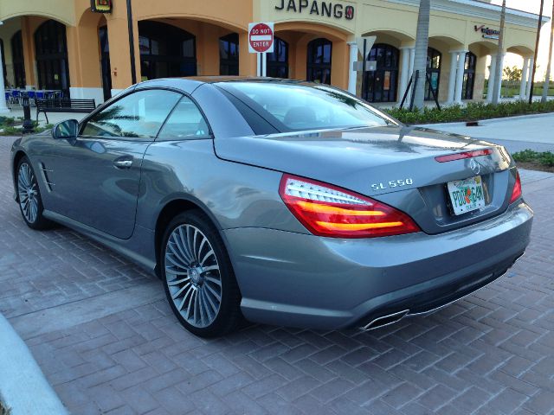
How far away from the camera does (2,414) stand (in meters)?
2.36

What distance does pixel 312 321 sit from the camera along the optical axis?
2553mm

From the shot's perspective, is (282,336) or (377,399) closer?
(377,399)

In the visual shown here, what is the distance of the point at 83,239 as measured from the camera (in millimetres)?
5062

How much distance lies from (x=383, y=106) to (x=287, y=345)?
90.3 ft

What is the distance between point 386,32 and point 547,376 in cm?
2818

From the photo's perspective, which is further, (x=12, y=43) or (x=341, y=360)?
(x=12, y=43)

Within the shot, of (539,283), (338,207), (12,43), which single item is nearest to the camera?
(338,207)

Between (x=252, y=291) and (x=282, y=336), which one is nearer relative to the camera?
(x=252, y=291)

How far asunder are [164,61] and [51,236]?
23.0 m

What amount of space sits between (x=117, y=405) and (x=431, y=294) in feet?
5.41

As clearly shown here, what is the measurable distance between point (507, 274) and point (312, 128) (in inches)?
88.0

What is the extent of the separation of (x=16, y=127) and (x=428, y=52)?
29.3m

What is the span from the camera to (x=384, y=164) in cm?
253

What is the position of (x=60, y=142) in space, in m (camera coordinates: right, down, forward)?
(-1.90, -0.57, 4.48)

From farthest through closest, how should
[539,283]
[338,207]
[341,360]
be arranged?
1. [539,283]
2. [341,360]
3. [338,207]

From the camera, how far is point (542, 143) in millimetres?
13273

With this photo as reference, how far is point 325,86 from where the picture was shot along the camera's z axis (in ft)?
14.0

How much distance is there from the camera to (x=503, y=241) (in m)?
2.91

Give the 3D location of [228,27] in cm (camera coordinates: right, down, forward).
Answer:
(-207, -776, 2206)

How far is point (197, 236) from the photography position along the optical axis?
304 cm

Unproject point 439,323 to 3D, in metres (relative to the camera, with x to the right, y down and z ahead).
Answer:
(1.08, 0.78, 3.43)

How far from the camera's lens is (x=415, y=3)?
93.0ft
